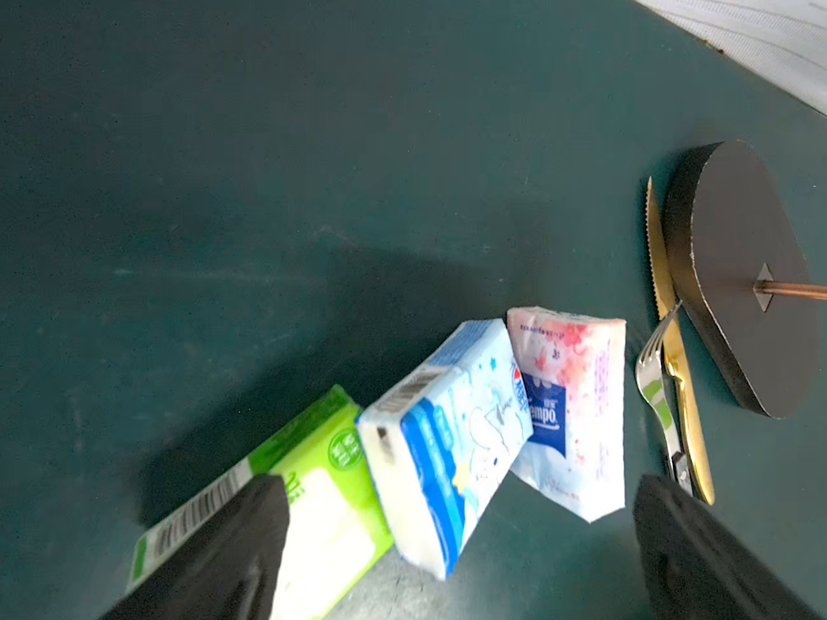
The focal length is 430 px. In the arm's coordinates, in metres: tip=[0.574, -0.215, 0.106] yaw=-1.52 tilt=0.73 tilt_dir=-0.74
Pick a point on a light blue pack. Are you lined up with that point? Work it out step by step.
Light blue pack: at (447, 440)
Where the gripper would land if it went straight down: (395, 445)
Error right in the picture: about 0.019 m
Error up in the picture: about -0.002 m
Picture right, in the arm's axes = (cos(yaw), sin(yaw)) = (cos(-1.52), sin(-1.52)) = (0.051, -0.999)
Picture up, in the arm's axes = (-sin(yaw), cos(yaw)) = (0.999, 0.051)
Move = error right * picture right + error up * picture up = 0.019 * (0.051, -0.999) + (-0.002) * (0.999, 0.051) = (-0.001, -0.019) m
Goal = tip + move = (0.574, -0.215) + (-0.001, -0.019) = (0.573, -0.234) m
Distance to move = sqrt((-0.001)^2 + (-0.019)^2) = 0.019 m
Lined up (within 0.02 m)? 0.019 < 0.02, so yes
